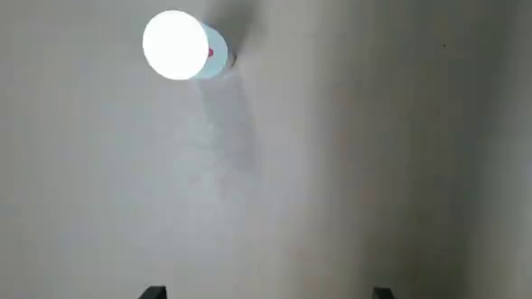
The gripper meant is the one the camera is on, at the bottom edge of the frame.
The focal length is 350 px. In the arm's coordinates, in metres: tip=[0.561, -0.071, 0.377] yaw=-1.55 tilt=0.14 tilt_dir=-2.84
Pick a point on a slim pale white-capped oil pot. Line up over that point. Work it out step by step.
Slim pale white-capped oil pot: at (183, 46)
Going straight down, the gripper lands at: (279, 147)
Offset right in the image ≈ -0.083 m
Offset up in the image ≈ 0.124 m
Image right, in the arm's axes = (cos(yaw), sin(yaw)) = (cos(-1.55), sin(-1.55)) = (0.021, -1.000)
Image up, in the arm's axes = (-sin(yaw), cos(yaw)) = (1.000, 0.021)
Move = offset right × image right + offset up × image up = -0.083 × (0.021, -1.000) + 0.124 × (1.000, 0.021) = (0.122, 0.086) m
Target = tip + move = (0.561, -0.071) + (0.122, 0.086) = (0.683, 0.015) m
Distance to move = √(0.122² + 0.086²) = 0.149 m
Lined up before the move (within 0.02 m)? 0.149 ≥ 0.02, so no
